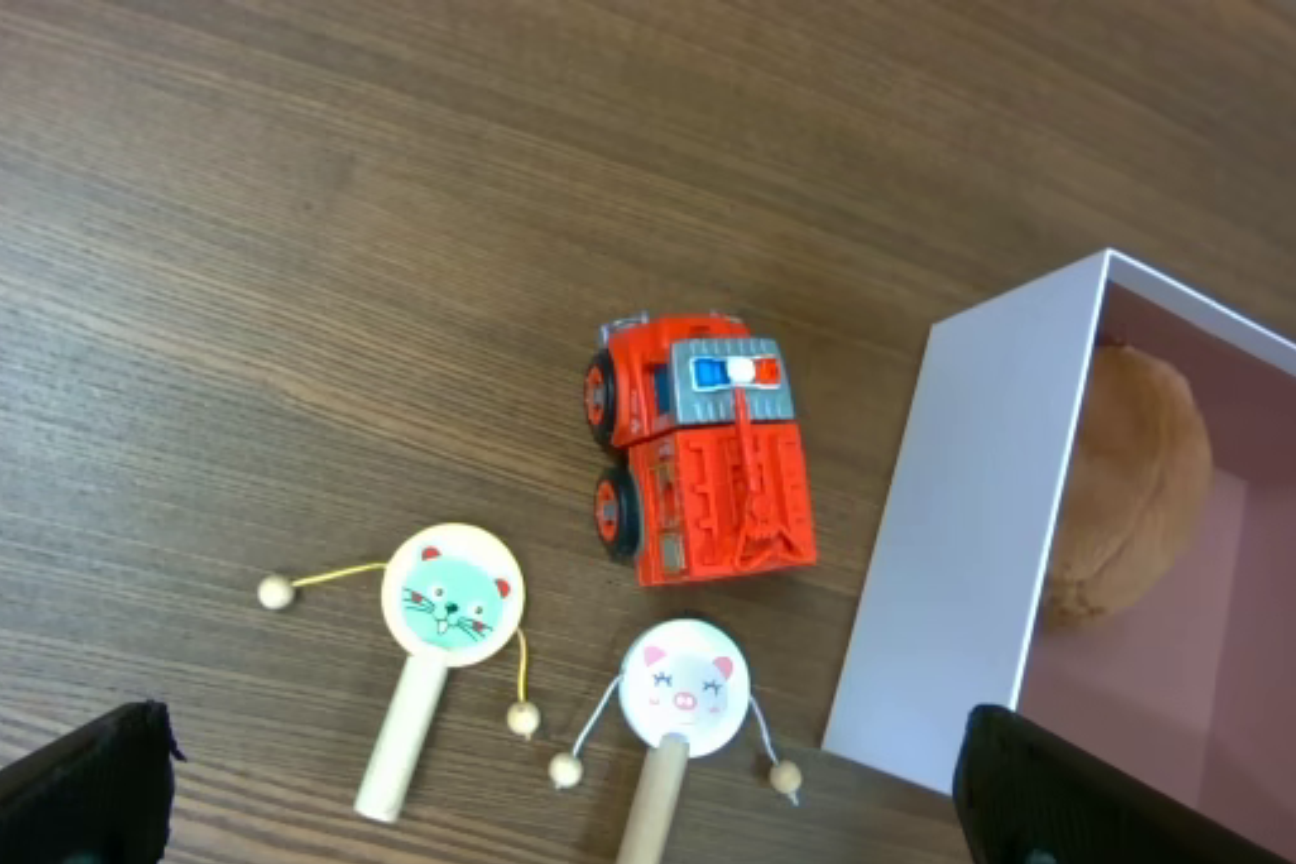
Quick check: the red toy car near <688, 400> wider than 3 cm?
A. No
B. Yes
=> B
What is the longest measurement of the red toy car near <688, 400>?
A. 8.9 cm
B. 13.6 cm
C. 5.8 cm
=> A
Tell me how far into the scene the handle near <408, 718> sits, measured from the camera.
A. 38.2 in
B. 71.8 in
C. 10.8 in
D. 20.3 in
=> C
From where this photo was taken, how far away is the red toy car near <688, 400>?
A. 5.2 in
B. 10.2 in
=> B
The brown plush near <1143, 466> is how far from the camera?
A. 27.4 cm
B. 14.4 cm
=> A
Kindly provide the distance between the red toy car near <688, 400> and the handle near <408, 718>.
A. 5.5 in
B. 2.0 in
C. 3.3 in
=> A
